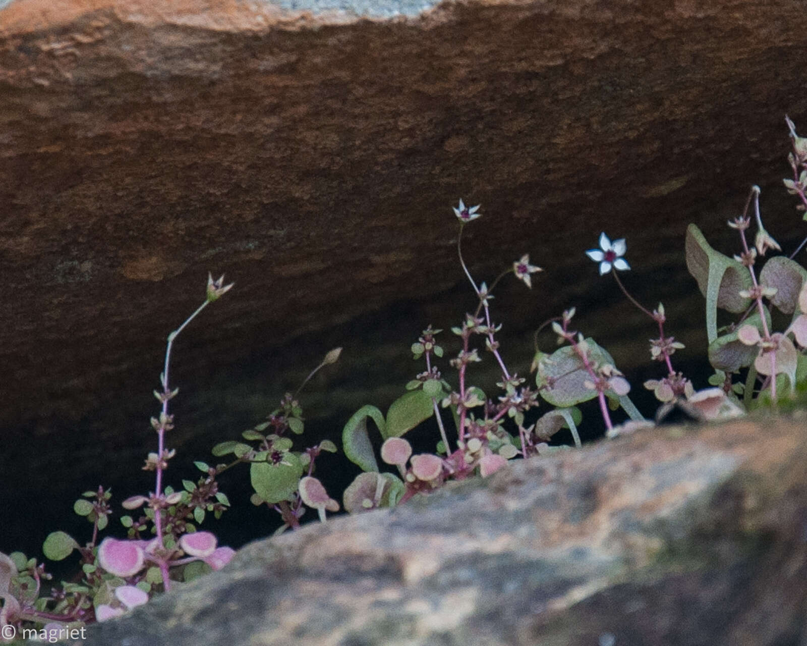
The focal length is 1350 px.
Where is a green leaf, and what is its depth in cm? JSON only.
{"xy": [716, 278], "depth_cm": 28.8}
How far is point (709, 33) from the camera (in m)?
0.257
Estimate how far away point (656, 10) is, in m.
0.248
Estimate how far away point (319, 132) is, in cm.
25.3
